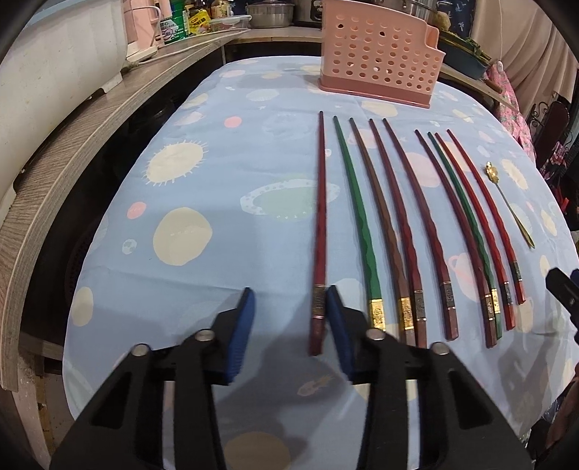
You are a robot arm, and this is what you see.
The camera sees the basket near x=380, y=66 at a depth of 0.225 m.
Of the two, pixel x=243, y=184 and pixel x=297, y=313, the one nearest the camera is pixel x=297, y=313.
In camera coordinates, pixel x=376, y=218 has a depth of 0.154 m.
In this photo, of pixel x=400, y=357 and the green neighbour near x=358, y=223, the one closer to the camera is pixel x=400, y=357.
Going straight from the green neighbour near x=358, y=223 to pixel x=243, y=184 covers 0.091 m.
